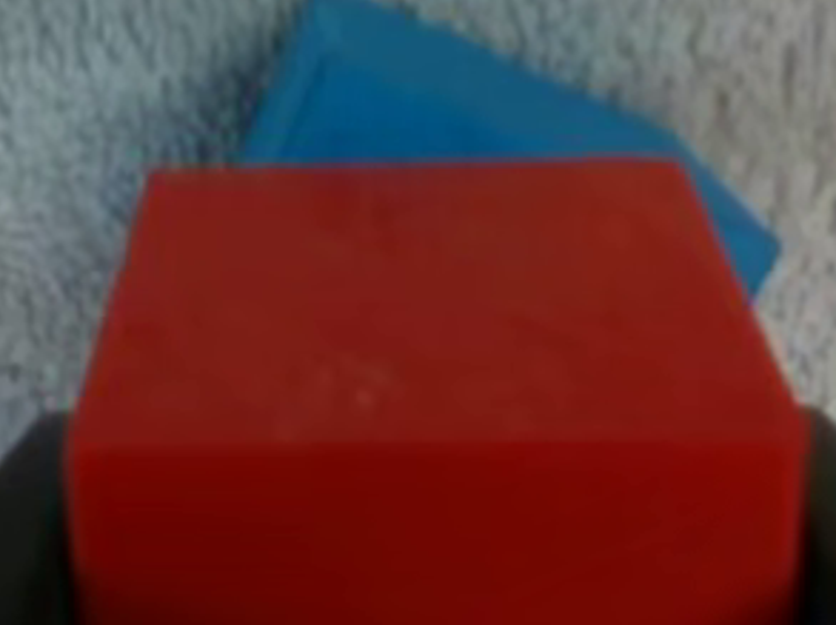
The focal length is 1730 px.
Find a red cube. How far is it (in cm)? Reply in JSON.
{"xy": [437, 443], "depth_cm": 9.0}
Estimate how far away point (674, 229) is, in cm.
11.4
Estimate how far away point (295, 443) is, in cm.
9.1
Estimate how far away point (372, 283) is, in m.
0.11
